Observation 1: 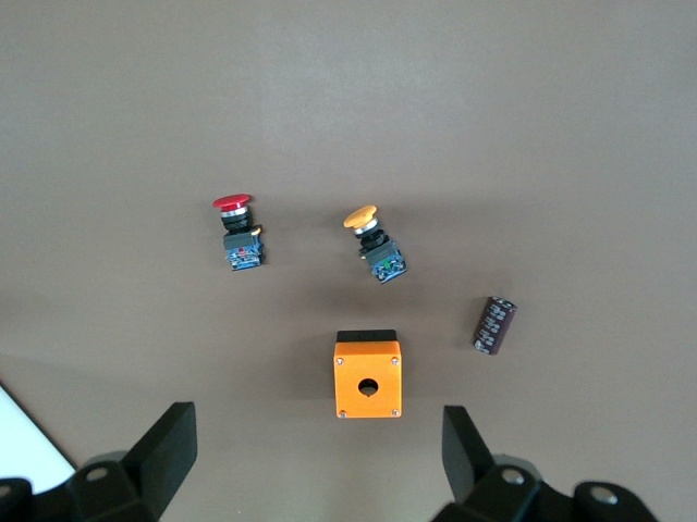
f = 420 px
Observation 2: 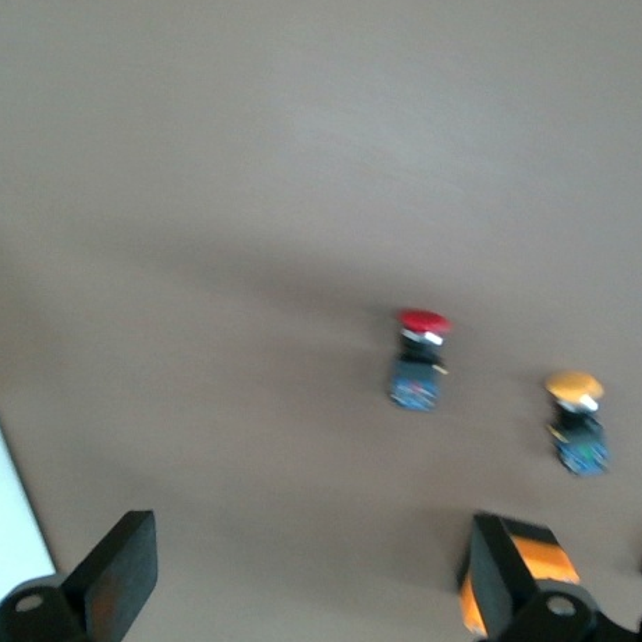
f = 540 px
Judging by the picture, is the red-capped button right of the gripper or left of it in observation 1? Left
